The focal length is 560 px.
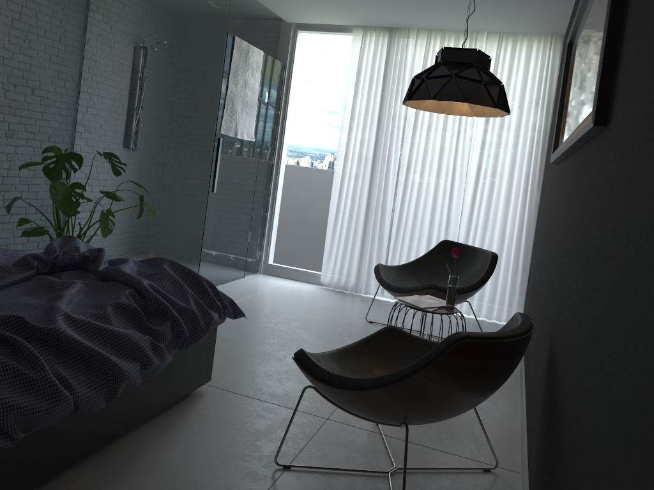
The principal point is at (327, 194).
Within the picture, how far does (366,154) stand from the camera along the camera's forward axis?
526cm

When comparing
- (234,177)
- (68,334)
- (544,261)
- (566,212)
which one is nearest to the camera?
(68,334)

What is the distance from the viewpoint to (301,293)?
502 cm

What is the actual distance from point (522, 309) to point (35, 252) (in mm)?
4148

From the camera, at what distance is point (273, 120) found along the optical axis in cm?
548

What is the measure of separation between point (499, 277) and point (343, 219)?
4.89 feet

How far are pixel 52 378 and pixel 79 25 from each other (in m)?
4.02

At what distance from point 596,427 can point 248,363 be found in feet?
7.93

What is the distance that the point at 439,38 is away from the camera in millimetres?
5076

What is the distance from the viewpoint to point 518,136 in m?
4.81

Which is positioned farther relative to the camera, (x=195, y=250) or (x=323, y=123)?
(x=323, y=123)

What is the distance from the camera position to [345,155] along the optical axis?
17.3 feet

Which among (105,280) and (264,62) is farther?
(264,62)

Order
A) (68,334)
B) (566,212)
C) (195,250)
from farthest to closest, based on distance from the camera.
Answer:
1. (195,250)
2. (566,212)
3. (68,334)

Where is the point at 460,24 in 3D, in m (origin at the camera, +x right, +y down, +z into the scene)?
(1.12, -1.43, 4.73)

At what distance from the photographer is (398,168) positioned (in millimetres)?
5165

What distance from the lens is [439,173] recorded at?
5.01m

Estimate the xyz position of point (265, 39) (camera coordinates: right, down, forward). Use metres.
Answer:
(-0.63, -1.58, 5.73)

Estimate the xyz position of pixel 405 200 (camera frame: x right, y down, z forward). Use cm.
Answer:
(71, 5, 515)

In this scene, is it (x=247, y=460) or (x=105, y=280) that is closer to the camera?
(x=247, y=460)

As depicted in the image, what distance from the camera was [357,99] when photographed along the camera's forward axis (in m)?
5.28

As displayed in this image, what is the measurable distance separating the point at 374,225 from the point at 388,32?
179 cm

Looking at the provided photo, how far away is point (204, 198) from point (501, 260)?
8.45 ft
